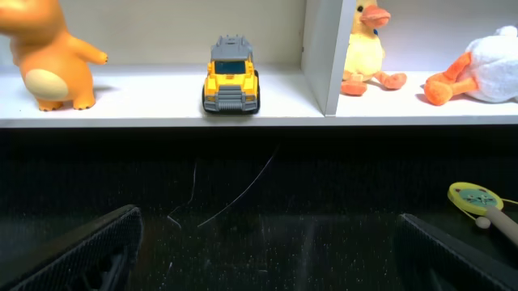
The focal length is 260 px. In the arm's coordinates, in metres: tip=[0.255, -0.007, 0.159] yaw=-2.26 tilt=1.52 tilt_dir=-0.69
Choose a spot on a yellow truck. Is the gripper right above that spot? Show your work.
Yellow truck: at (231, 74)
Spot straight below the gripper: below the image
Gap right in the image ≈ -0.038 m
Gap up in the image ≈ 0.214 m
Image right, in the arm's axes = (cos(yaw), sin(yaw)) = (cos(-2.26), sin(-2.26)) = (-0.636, -0.772)
Image up, in the arm's axes = (-sin(yaw), cos(yaw)) = (0.772, -0.636)
Move = gap right · image right + gap up · image up = -0.038 · (-0.636, -0.772) + 0.214 · (0.772, -0.636) = (0.189, -0.107) m
Goal = tip + move = (0.255, -0.007) + (0.189, -0.107) = (0.444, -0.114) m
Length of the move = √(0.189² + (-0.107)²) = 0.217 m
Lined up (within 0.02 m)? 0.217 ≥ 0.02, so no
